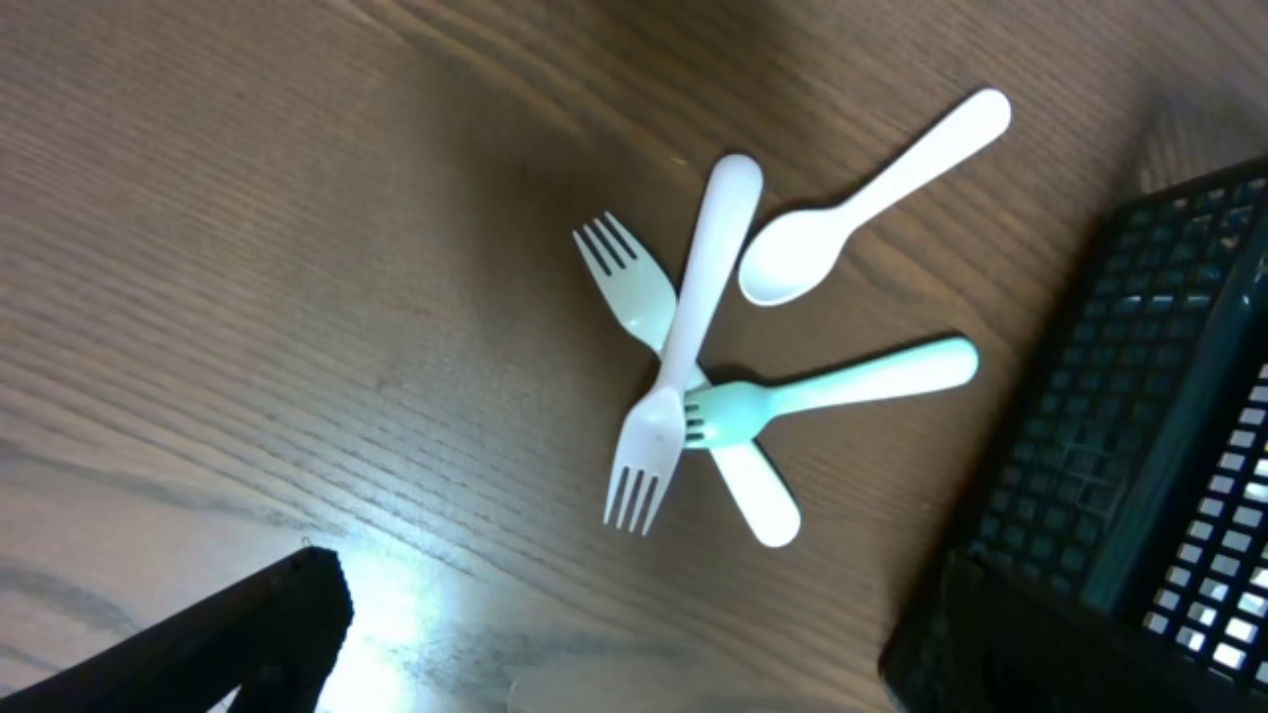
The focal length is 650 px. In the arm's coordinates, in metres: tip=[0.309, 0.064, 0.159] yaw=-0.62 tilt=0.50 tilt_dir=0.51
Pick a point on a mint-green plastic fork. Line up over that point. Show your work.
Mint-green plastic fork: at (734, 408)
Spot straight below the gripper: (538, 435)
Gap right in the image ≈ 0.078 m
Gap up in the image ≈ 0.011 m
Image right, in the arm's axes = (cos(yaw), sin(yaw)) = (cos(-0.62), sin(-0.62)) = (0.814, -0.581)
Image up, in the arm's axes = (-sin(yaw), cos(yaw)) = (0.581, 0.814)
Move = gap right × image right + gap up × image up = 0.078 × (0.814, -0.581) + 0.011 × (0.581, 0.814) = (0.070, -0.036) m
New position = tip + move = (0.309, 0.064) + (0.070, -0.036) = (0.379, 0.028) m
Length of the move = √(0.070² + (-0.036)²) = 0.079 m
Already lined up (within 0.02 m)? 0.079 ≥ 0.02, so no
